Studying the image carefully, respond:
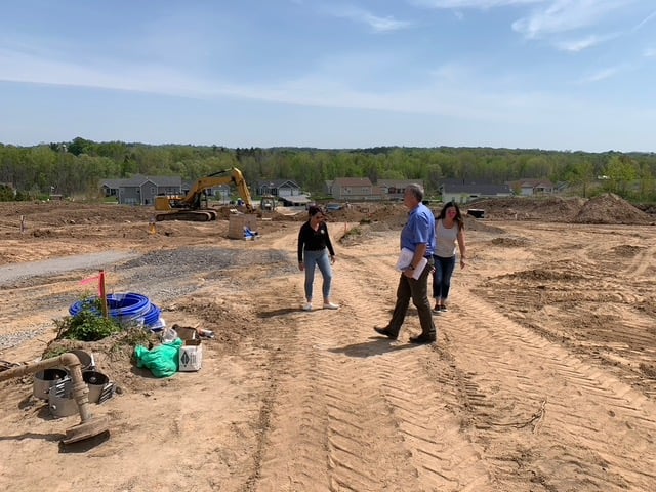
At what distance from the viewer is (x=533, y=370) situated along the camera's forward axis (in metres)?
5.52

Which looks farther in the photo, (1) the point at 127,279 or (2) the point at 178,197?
(2) the point at 178,197

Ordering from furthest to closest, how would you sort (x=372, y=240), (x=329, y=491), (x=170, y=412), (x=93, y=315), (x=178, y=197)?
(x=178, y=197) → (x=372, y=240) → (x=93, y=315) → (x=170, y=412) → (x=329, y=491)

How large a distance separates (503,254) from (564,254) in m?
1.96

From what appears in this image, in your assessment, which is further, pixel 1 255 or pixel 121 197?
pixel 121 197

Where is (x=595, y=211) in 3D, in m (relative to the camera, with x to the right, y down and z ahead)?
(15.88, -2.04, 31.28)

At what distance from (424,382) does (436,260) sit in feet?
9.14

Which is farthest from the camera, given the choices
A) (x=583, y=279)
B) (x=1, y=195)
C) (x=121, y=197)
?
(x=121, y=197)

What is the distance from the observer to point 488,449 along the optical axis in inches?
154

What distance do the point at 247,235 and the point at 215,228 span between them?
5.25 meters

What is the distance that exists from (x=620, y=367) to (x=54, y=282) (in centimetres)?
1140

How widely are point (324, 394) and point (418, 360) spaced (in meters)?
1.36

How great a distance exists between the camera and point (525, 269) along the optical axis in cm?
1295

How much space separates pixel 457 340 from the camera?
653 cm

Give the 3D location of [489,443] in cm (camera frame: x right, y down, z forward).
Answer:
(123, 150, 401)

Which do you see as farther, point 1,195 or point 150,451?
point 1,195

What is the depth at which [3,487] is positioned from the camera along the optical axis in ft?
11.3

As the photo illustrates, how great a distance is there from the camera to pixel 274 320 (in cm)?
760

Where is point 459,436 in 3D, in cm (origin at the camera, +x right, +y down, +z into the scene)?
(103, 149, 412)

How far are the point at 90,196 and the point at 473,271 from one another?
214 feet

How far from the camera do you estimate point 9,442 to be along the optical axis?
4.02 m

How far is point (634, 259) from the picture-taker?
48.3 feet

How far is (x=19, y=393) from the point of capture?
488cm
